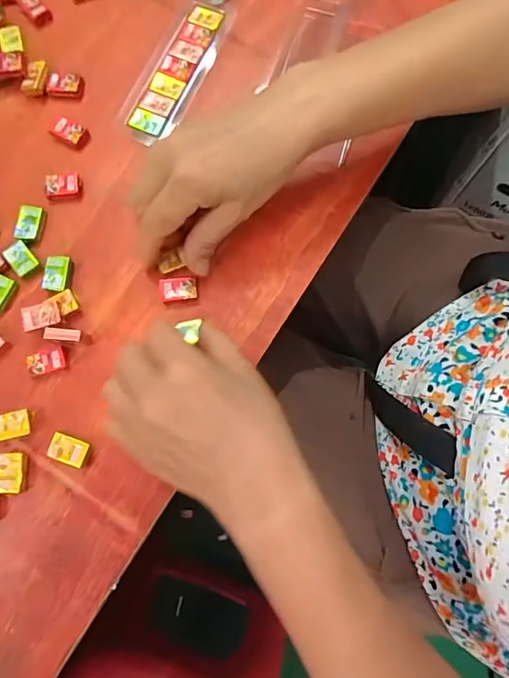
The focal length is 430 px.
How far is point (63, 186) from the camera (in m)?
0.319
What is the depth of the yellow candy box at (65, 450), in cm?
28.6
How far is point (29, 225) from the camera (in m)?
0.313
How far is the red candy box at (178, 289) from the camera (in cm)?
30.7
